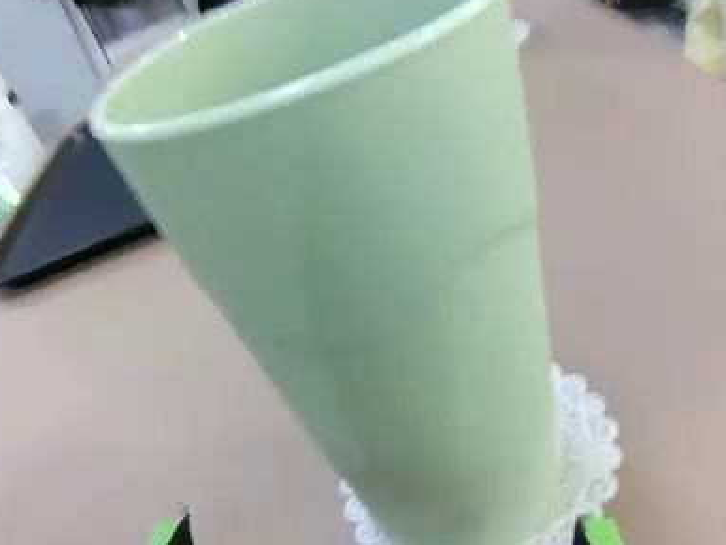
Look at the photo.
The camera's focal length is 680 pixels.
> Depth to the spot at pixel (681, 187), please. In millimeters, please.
304 millimeters
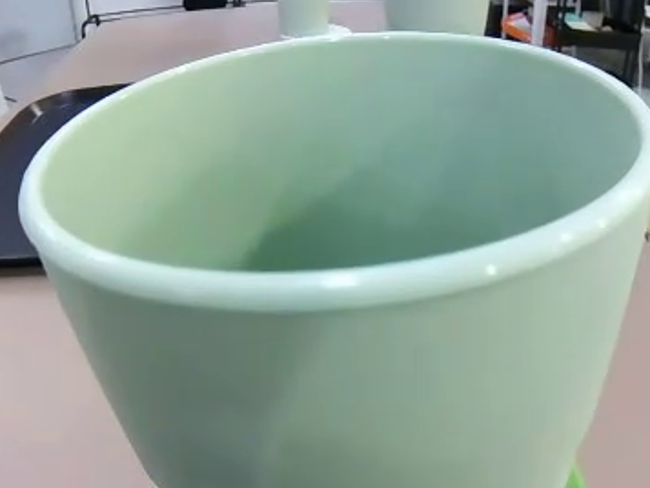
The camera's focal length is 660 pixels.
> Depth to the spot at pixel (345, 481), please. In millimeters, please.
64 millimeters
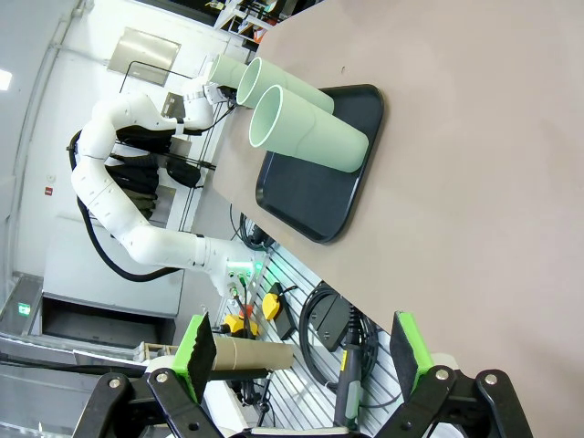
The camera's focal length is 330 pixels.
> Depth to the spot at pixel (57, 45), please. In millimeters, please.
2935 millimeters
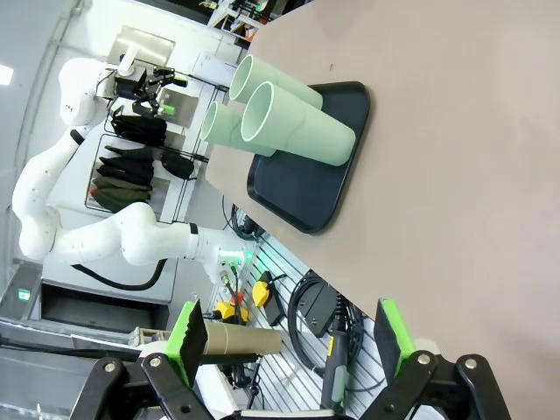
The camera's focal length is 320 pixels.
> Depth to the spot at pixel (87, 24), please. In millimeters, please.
3074 millimeters
